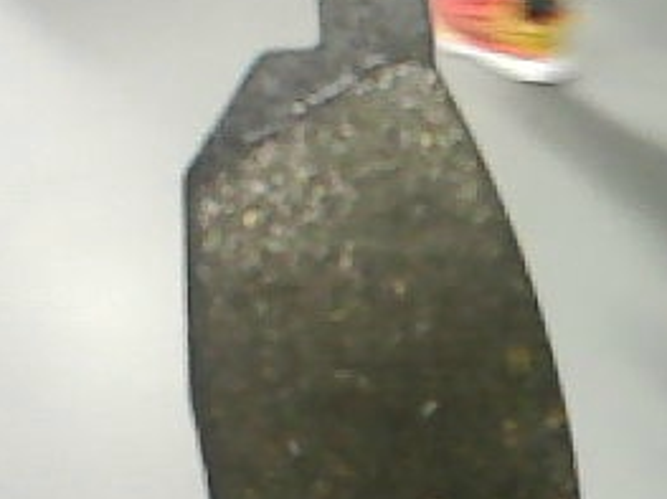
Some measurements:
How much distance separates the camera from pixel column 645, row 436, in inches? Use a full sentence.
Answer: The camera is separated from pixel column 645, row 436 by 58 inches.
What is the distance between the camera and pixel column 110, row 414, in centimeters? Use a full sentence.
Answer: In camera coordinates, pixel column 110, row 414 has a depth of 142 centimeters.
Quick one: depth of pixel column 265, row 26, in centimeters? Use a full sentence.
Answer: The depth of pixel column 265, row 26 is 201 centimeters.
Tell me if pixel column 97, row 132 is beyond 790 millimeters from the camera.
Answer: yes
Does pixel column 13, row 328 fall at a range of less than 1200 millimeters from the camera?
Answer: no
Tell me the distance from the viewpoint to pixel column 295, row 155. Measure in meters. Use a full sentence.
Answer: Looking through the camera, pixel column 295, row 155 is about 0.12 meters away.
